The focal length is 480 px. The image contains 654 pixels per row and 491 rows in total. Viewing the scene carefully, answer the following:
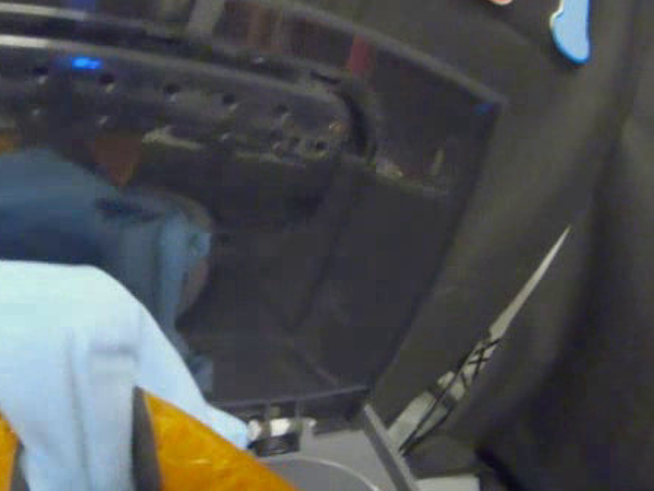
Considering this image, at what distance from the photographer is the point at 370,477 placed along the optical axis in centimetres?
25.1

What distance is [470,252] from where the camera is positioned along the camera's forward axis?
2.377 feet

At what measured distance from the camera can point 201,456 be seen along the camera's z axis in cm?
10.5

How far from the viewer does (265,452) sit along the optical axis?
0.785 ft

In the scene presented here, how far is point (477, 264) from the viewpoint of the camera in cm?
75.9

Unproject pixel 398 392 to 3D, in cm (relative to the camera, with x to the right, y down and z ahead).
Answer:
(17.3, 33.5, 95.7)

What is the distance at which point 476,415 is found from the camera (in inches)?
41.10

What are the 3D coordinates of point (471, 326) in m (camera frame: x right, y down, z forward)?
(0.300, 0.174, 0.910)

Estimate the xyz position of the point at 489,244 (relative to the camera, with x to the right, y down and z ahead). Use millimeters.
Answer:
(267, 1, 740)

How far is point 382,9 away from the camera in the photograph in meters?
0.397

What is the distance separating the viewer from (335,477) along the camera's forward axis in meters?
0.244

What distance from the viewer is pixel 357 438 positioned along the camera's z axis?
0.274 metres

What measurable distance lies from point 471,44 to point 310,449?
1.538 feet
